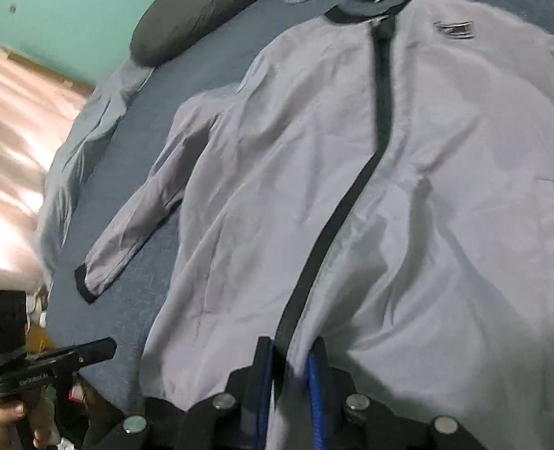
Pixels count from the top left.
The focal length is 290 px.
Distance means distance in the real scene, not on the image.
line length pixel column 129, row 412 to pixel column 344, row 278: 40 cm
pixel column 89, row 175 z distance from camera: 95 cm
pixel column 296, row 365/pixel column 68, row 272 closer to camera: pixel column 296, row 365
viewer distance to pixel column 344, row 278: 12 cm
farther item, pixel column 129, row 412 vs pixel column 65, row 226: pixel column 65, row 226
estimated 3D distance, pixel column 89, row 175 to pixel column 65, row 226: 21 cm
dist pixel column 71, row 328 to pixel column 296, row 365: 70 cm
range to pixel column 71, row 328: 54 cm
